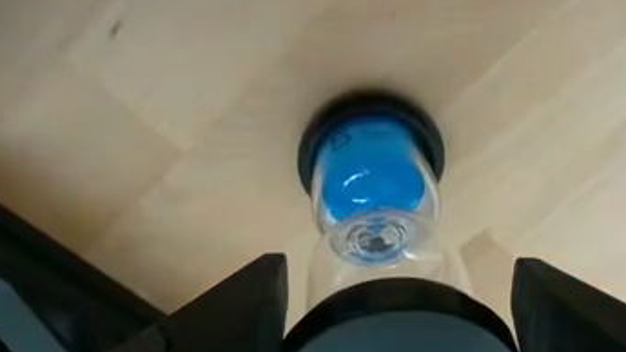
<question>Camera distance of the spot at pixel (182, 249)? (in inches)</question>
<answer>8.3</answer>
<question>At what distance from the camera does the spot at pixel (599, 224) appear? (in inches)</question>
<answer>8.1</answer>
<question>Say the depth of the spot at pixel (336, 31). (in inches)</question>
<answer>6.8</answer>
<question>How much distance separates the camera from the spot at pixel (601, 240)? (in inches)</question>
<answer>8.3</answer>
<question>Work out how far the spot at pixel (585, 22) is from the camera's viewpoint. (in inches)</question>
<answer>6.7</answer>
